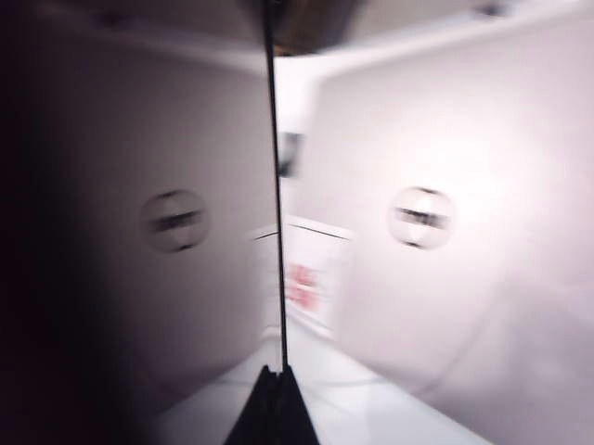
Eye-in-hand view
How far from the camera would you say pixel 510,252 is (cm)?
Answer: 23.0 cm
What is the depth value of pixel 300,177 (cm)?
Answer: 45.0 cm
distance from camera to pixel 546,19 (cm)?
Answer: 22.9 cm
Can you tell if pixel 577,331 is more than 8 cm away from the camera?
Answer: Yes
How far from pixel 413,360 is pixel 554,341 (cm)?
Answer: 9.2 cm
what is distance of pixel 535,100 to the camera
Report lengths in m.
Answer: 0.227 m
